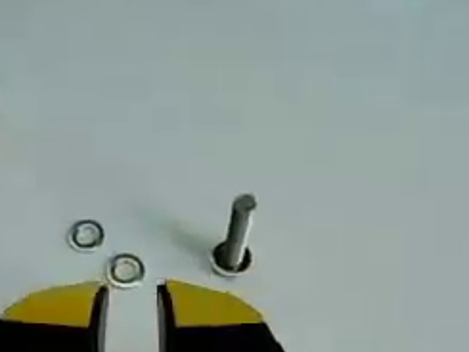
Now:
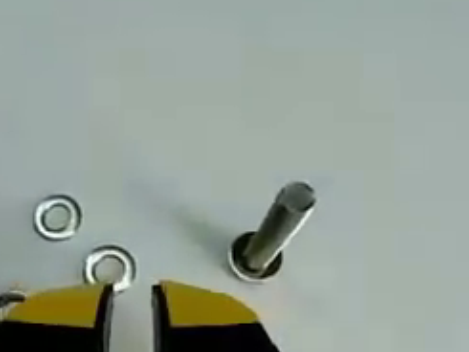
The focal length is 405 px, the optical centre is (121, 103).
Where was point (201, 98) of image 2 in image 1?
[191, 148]
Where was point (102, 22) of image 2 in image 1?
[114, 91]
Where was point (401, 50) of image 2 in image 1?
[355, 101]
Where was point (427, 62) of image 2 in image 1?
[379, 108]
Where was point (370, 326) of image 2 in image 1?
[324, 310]
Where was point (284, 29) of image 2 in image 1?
[257, 92]
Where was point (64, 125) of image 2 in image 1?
[88, 170]
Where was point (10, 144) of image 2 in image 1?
[47, 185]
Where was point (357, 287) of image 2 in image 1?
[312, 281]
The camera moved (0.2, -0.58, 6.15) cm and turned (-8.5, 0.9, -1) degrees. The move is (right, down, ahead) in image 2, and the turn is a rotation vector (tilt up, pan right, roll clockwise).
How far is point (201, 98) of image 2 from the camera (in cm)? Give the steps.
In image 1: (191, 148)
Lens distortion: small
Corrected for the turn = (191, 148) rotated by (8.5, -0.9, 1) degrees = (184, 89)
Parallax in x = 184 - 201 = -17 px
Pixels from centre = 184 - 121 = 63 px
Depth = (focal length * move right - pixels from centre * move ahead) / parallax = (405 * 0.2 - 63 * 6.15) / (-17) = (81 - 387.45) / (-17) = -306.45 / (-17) = 18.0 cm
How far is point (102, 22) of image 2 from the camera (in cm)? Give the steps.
In image 1: (114, 91)
Lens distortion: small
Corrected for the turn = (114, 91) rotated by (8.5, -0.9, 1) degrees = (108, 30)
Parallax in y = 30 - 22 = 8 px, too small to triangulate
Estimated depth ≈ 22.1 cm
